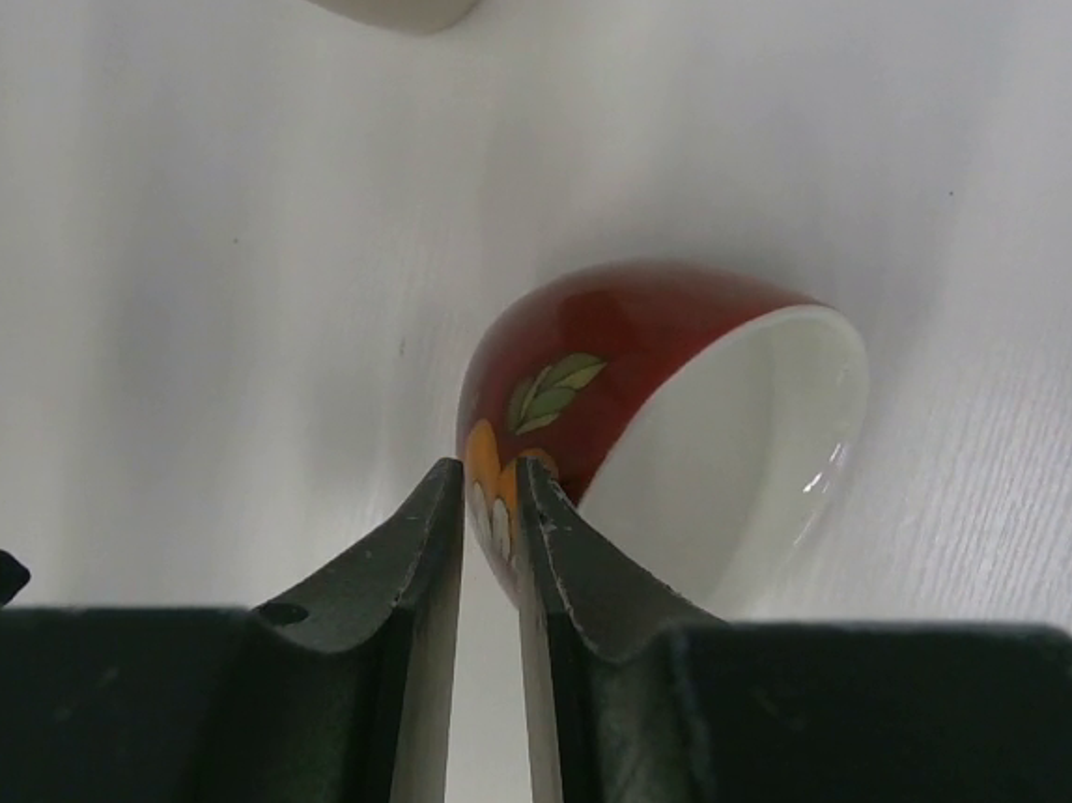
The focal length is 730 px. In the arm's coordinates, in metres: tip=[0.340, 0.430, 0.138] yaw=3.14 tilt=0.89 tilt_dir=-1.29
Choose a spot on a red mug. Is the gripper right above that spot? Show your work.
Red mug: at (690, 398)
Going straight down, the gripper lands at: (599, 419)
Offset right in the picture ≈ 0.031 m
Offset up in the picture ≈ 0.009 m
Picture right, in the arm's axes = (cos(yaw), sin(yaw)) = (cos(3.14), sin(3.14)) = (-1.000, 0.002)
Picture up, in the arm's axes = (-sin(yaw), cos(yaw)) = (-0.002, -1.000)
Move = offset right × picture right + offset up × picture up = 0.031 × (-1.000, 0.002) + 0.009 × (-0.002, -1.000) = (-0.031, -0.009) m
New position = tip + move = (0.340, 0.430) + (-0.031, -0.009) = (0.309, 0.421) m
Distance to move = √((-0.031)² + (-0.009)²) = 0.032 m
Lined up (within 0.02 m)? 0.032 ≥ 0.02, so no
